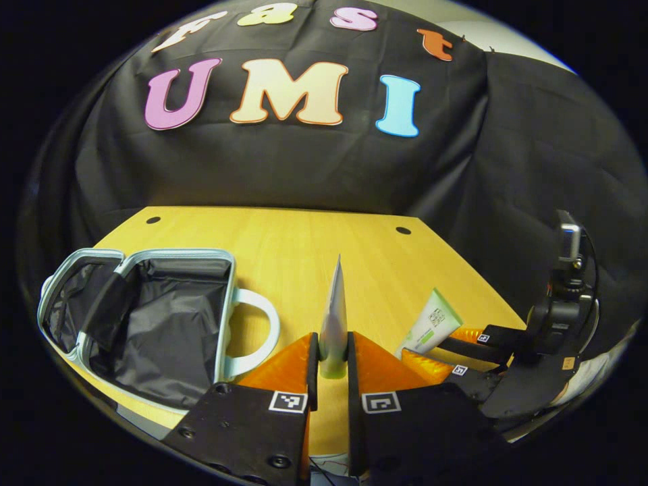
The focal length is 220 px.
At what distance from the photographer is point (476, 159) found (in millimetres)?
636

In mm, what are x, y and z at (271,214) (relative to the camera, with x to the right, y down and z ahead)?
(-170, -102, 671)

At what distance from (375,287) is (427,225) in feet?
1.789

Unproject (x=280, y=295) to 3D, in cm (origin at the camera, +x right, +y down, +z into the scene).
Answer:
(-7.6, 10.3, 35.6)

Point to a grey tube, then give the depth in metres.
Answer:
(335, 317), 0.108 metres

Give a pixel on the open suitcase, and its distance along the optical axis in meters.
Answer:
(161, 325), 0.231 meters

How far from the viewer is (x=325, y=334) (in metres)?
0.109

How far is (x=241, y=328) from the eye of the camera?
28.1 cm

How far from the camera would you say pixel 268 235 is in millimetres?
546

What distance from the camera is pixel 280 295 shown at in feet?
1.174

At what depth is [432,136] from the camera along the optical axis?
0.630 metres

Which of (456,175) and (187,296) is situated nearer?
(187,296)

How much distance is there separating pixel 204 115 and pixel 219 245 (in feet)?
1.618

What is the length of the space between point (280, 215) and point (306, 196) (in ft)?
0.413

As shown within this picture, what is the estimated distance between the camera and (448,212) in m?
0.761

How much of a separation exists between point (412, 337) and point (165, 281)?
1.323 ft

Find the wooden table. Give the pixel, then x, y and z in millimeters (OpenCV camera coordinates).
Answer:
[310, 236], at (-35, -19, 568)

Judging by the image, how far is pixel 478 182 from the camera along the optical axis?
669mm

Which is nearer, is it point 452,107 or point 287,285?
point 287,285
